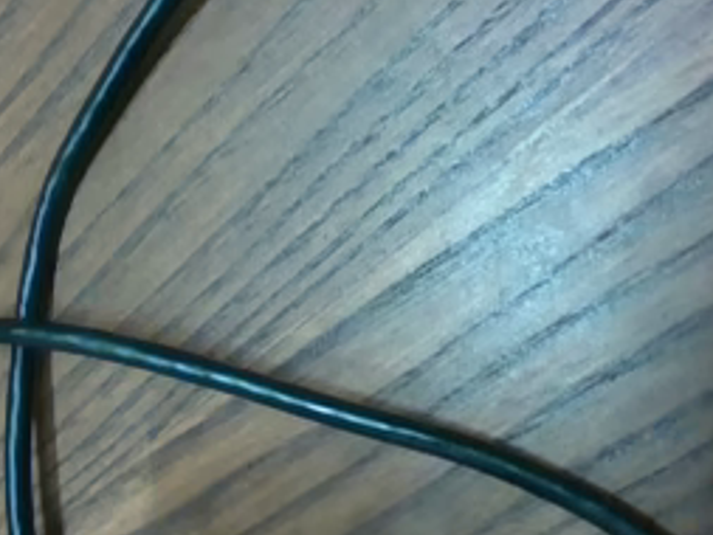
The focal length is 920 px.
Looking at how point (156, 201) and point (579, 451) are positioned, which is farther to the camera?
point (156, 201)

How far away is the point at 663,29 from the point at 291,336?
68 mm

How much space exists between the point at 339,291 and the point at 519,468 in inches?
1.50

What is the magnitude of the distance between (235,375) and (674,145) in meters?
0.073

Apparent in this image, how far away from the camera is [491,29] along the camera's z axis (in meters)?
0.139

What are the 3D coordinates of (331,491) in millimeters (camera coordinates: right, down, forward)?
(-4, 36, 145)

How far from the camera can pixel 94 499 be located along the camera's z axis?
158mm

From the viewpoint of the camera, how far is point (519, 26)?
13.8cm

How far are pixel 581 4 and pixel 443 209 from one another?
33 millimetres

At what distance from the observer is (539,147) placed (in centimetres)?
13.6

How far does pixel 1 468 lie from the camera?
0.538 ft

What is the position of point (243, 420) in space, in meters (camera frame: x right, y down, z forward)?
(-0.019, 0.025, 0.149)

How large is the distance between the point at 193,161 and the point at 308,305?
0.103ft

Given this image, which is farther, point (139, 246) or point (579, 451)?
point (139, 246)

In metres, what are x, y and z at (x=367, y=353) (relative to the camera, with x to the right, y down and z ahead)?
(0.001, 0.014, 0.143)

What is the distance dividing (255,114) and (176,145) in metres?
0.015

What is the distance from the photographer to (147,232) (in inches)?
6.11

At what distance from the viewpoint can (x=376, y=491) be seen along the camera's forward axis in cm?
14.2

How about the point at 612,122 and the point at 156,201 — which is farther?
the point at 156,201

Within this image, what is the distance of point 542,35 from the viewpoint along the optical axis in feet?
0.448

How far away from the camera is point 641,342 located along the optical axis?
13.2cm
